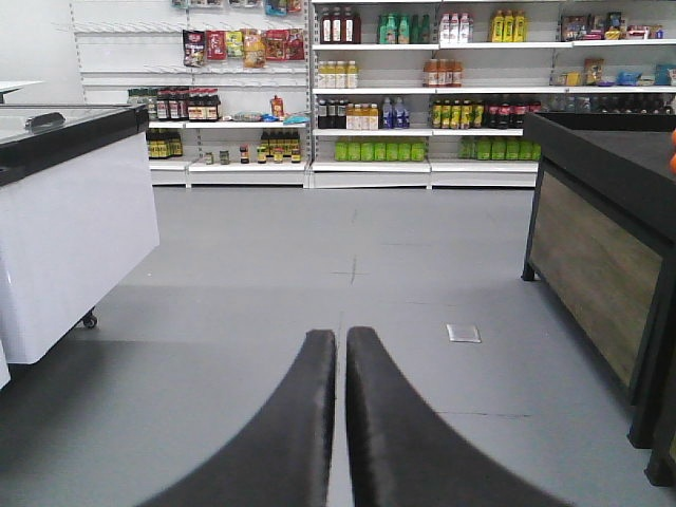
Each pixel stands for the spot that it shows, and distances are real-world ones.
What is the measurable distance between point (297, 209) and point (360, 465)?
11.021 feet

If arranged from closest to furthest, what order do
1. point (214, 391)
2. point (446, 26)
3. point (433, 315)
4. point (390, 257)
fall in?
point (214, 391), point (433, 315), point (390, 257), point (446, 26)

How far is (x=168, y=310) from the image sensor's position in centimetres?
214.9

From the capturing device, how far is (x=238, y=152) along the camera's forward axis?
4194 millimetres

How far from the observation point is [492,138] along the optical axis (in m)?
3.932

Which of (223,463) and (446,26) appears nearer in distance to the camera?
(223,463)

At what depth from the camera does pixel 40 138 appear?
1230 millimetres

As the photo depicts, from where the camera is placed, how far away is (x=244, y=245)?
283.0cm

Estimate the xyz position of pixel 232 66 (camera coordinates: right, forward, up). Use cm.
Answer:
(-78.0, 402.0, 130.8)

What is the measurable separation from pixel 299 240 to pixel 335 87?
55.23 inches

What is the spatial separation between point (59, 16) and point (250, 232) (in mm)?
2441

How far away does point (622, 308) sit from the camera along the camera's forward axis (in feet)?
4.904

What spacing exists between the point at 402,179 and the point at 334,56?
3.501 feet

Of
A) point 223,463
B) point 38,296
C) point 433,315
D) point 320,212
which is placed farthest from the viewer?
point 320,212

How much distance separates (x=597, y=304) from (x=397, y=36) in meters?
2.612

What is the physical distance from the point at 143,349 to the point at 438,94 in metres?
2.940

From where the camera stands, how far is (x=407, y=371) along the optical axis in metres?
1.740

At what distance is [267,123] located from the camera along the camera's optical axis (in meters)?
3.849

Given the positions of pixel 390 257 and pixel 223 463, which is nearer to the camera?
pixel 223 463

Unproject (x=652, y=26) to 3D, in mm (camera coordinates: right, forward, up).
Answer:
(2224, 3676, 1471)

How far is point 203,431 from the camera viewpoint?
58.09 inches

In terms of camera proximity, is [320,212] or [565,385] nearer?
[565,385]

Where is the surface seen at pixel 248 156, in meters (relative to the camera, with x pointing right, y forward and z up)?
(-0.674, 4.087, 0.624)
